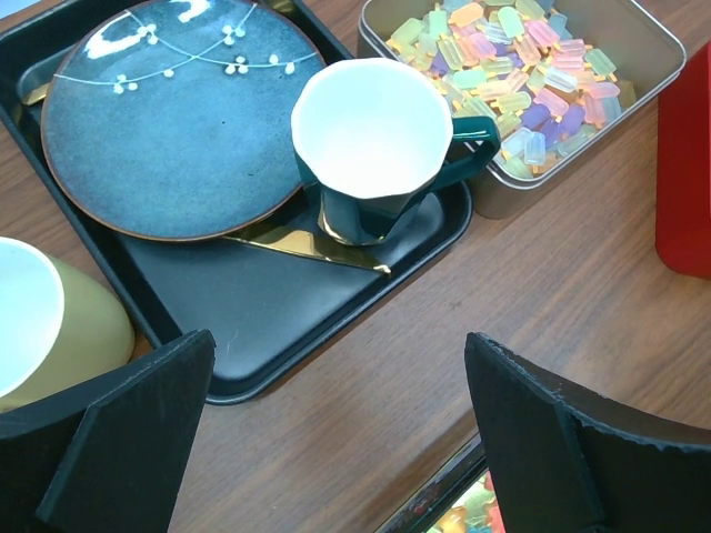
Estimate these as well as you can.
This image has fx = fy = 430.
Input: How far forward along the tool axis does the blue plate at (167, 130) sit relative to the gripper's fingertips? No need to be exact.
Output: 22 cm
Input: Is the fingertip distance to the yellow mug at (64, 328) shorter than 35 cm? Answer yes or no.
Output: yes
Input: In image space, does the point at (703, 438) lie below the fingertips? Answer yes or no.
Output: yes
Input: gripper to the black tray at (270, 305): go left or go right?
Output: left
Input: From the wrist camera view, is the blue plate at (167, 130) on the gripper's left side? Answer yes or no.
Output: yes
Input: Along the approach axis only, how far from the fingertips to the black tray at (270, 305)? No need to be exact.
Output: 11 cm
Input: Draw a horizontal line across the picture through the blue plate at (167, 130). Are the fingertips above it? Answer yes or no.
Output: no
